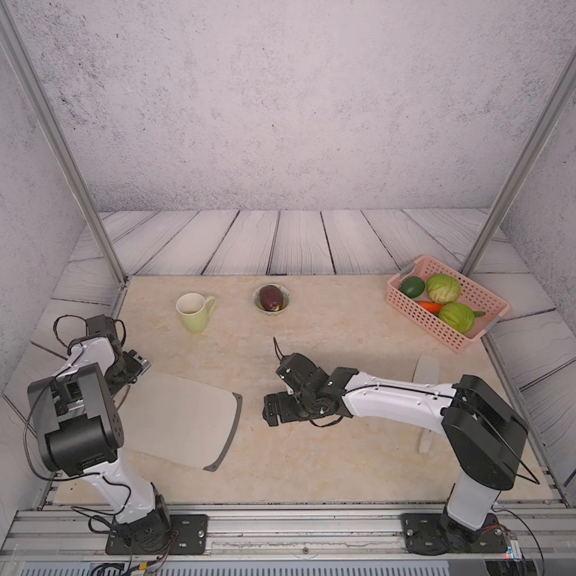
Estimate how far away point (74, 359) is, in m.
0.593
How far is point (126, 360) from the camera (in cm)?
88.1
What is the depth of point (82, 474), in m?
0.509
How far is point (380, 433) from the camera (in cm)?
88.5
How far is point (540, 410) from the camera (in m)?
0.928
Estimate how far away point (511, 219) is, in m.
1.032
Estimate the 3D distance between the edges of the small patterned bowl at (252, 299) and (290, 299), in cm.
11.6
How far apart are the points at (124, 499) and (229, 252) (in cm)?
78.8
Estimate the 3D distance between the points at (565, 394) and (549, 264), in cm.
31.3
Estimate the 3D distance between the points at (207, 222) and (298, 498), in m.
0.787
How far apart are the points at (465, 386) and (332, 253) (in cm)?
76.0
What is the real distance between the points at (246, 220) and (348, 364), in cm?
52.1
